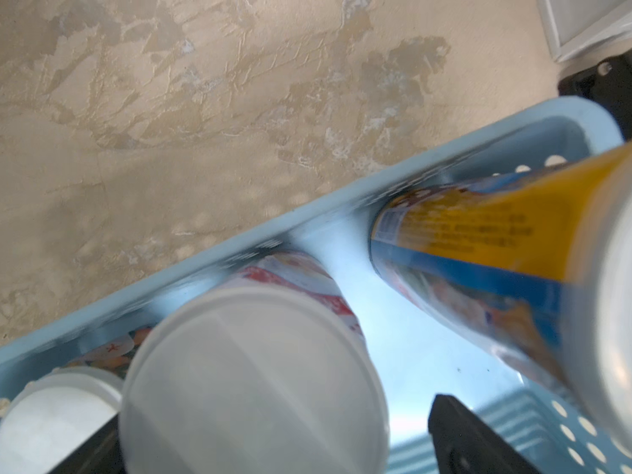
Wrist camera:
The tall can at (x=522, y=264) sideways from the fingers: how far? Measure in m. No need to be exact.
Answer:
Something like 0.05 m to the right.
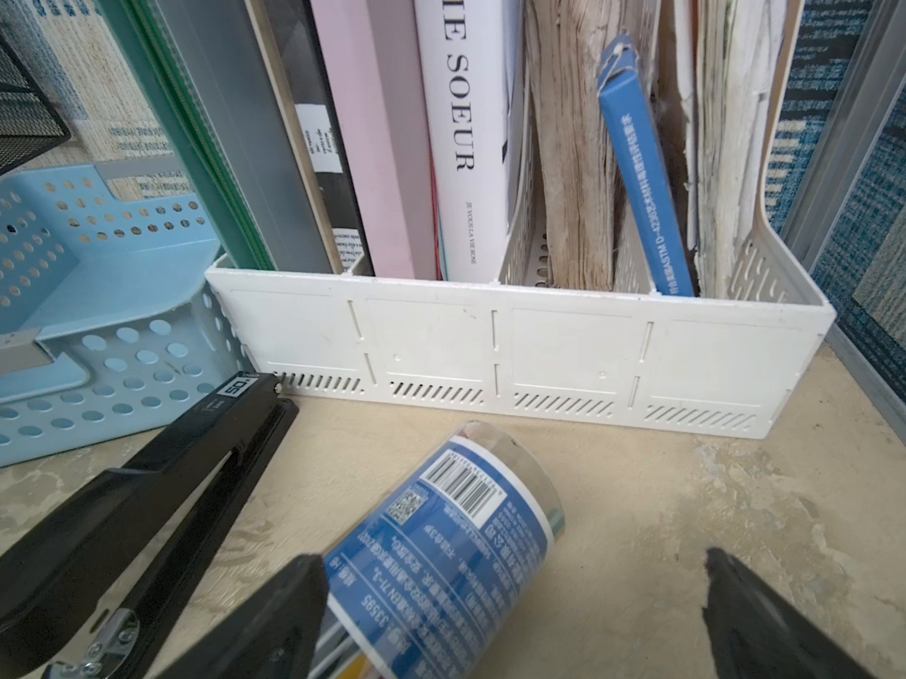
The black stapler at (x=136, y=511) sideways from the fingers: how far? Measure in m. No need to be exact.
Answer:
Something like 0.16 m to the left.
